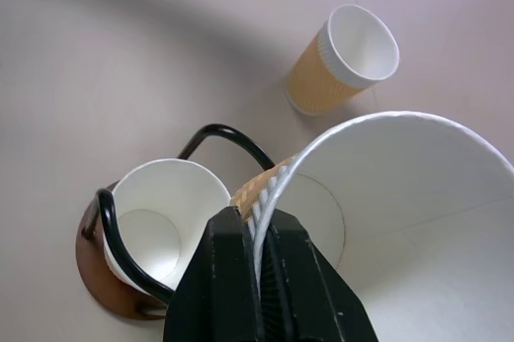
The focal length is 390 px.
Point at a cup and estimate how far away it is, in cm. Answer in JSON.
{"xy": [352, 55], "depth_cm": 35.1}
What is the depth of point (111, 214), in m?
0.172
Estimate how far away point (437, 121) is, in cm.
7.8
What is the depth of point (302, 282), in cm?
6.6
